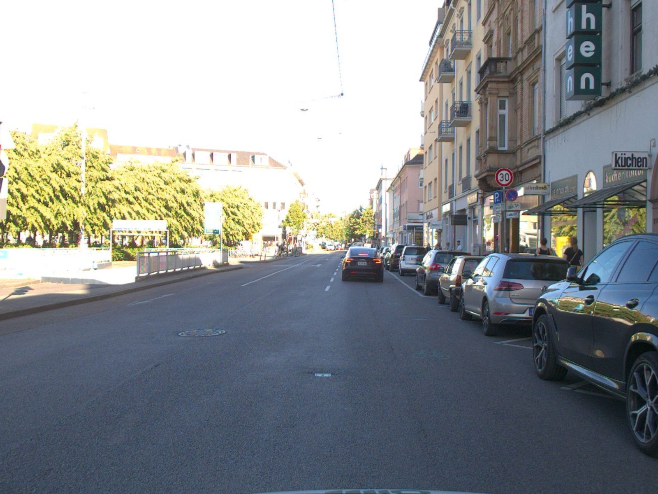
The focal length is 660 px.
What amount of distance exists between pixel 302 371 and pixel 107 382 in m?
2.20

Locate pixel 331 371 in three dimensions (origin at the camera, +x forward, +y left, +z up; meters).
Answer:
(8.00, -0.03, -1.43)

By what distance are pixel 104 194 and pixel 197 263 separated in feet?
40.2

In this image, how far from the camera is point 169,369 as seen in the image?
7.87m

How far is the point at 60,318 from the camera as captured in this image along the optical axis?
14.0 m

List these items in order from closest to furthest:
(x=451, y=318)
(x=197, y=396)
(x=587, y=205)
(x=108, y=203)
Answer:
(x=197, y=396)
(x=451, y=318)
(x=587, y=205)
(x=108, y=203)

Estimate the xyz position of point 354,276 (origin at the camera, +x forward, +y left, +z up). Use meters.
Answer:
(30.95, -1.18, -1.29)

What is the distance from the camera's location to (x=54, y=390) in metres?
6.87

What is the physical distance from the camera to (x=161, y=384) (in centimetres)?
709

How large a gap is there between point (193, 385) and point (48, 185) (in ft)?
125

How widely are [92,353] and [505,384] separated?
5514mm

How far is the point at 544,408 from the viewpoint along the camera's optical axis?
6319mm

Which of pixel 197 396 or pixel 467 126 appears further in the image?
pixel 467 126

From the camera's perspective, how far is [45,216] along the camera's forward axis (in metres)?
40.7

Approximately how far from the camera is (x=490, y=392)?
22.8 feet

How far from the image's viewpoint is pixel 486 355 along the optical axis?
9335 mm

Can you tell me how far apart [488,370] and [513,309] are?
11.0 ft

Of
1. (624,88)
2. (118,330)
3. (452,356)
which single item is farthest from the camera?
(624,88)

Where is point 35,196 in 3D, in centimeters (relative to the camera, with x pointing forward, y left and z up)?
(4019, 1762, 288)

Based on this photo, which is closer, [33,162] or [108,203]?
[33,162]

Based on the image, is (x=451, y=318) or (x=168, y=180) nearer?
(x=451, y=318)

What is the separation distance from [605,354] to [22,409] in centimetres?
528

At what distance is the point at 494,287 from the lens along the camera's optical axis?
38.4 ft
